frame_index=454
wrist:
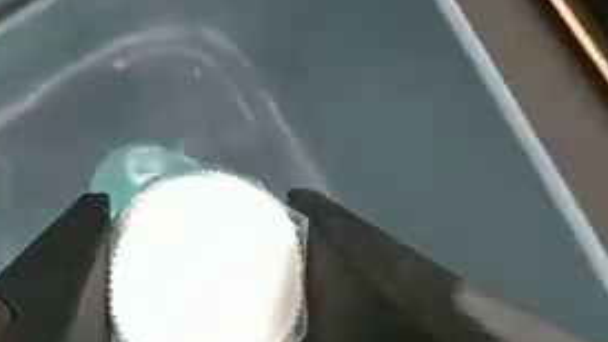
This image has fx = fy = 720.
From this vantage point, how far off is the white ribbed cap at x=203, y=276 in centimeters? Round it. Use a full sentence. Relative to the camera, the white ribbed cap at x=203, y=276 sits at a depth of 9 cm.
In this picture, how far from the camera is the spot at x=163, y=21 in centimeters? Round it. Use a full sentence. The estimated depth of the spot at x=163, y=21 from the camera is 18 cm.
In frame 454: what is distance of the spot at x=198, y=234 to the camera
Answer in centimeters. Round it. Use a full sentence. The photo places the spot at x=198, y=234 at a depth of 9 cm.
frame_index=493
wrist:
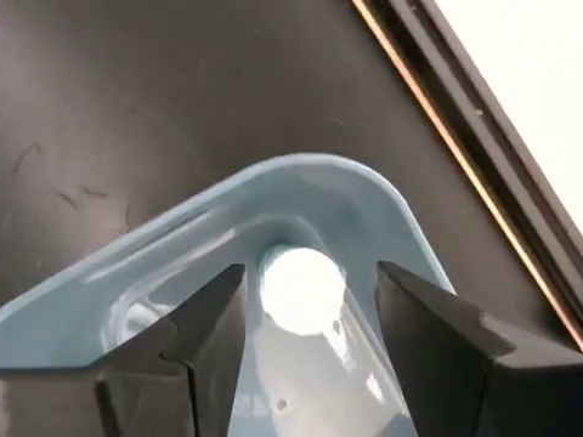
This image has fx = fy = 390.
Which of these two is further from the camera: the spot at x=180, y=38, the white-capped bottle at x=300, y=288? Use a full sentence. Of the spot at x=180, y=38 and the white-capped bottle at x=300, y=288, the one sitting further away is the spot at x=180, y=38.
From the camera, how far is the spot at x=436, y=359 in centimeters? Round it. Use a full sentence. From the lens, the spot at x=436, y=359 is about 7 cm away.
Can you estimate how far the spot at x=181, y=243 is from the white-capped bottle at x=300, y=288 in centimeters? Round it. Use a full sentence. As the crow flies, the white-capped bottle at x=300, y=288 to the spot at x=181, y=243 is 7 cm.
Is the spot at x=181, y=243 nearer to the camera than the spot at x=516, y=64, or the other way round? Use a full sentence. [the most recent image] In the depth comparison of the spot at x=516, y=64 and the spot at x=181, y=243, the closer one is the spot at x=181, y=243.
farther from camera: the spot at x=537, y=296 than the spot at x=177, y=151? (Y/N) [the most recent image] Y
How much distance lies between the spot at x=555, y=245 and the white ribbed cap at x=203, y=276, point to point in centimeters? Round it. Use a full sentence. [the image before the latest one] As the crow flies, the spot at x=555, y=245 to the white ribbed cap at x=203, y=276 is 8 cm.
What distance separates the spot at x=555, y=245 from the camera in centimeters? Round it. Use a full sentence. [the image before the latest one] Along the camera's viewing axis, the spot at x=555, y=245 is 14 cm out.
